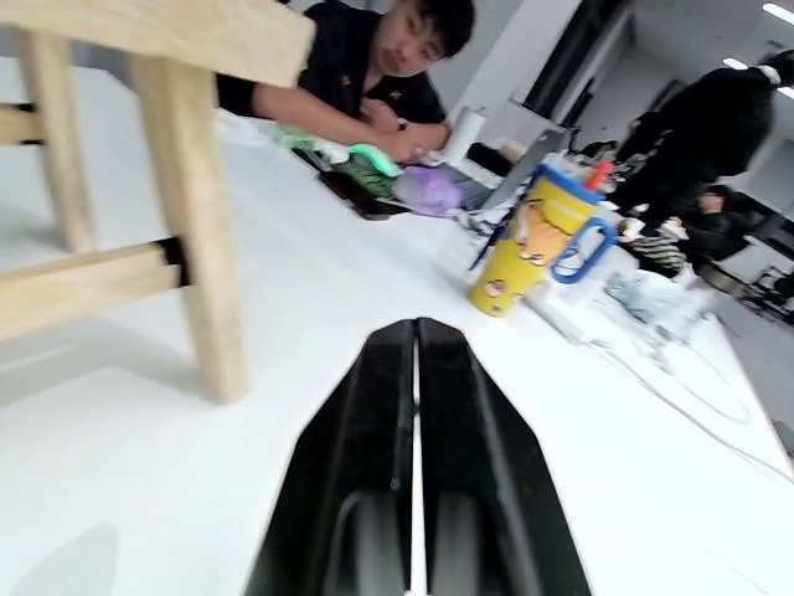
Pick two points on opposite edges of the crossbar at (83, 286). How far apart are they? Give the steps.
Physical size ≈ 2.4 cm
Opposite edges: (75, 256), (92, 315)
Apparent size = √((92 − 75)² + (315 − 256)²) = 61 px
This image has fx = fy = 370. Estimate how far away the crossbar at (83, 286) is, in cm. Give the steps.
Distance = focal length × physical size ÷ apparent size = 370 × 2.4 ÷ 61 = 14.6 cm
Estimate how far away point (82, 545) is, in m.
0.17
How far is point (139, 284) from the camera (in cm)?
17.0
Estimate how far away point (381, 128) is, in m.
1.08
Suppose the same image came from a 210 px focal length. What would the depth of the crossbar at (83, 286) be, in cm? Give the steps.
Distance = focal length × physical size ÷ apparent size = 210 × 2.4 ÷ 61 = 8.3 cm
